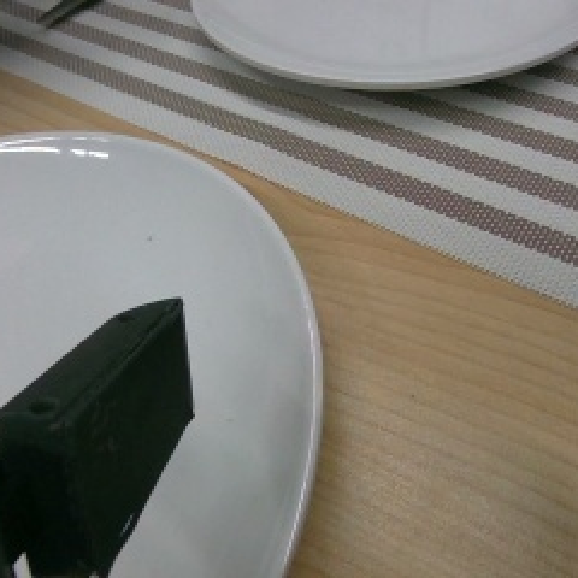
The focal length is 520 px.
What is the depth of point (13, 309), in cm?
15.6
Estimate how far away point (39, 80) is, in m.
0.244
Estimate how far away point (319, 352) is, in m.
0.121
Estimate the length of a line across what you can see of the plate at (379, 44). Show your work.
Real size ≈ 14.2 cm
Edge pixels: (217, 44), (576, 44)
Size in pixels = 576 − 217 = 359 px
